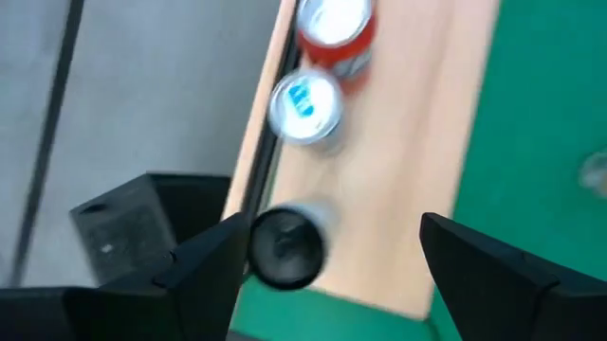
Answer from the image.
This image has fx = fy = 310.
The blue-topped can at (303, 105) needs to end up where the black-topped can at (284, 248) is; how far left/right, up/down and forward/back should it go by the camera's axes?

1.2 centimeters to the left / 9.1 centimeters down / 2.8 centimeters back

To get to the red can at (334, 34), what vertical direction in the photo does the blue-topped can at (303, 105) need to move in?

Up

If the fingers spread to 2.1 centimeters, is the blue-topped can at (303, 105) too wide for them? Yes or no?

Yes

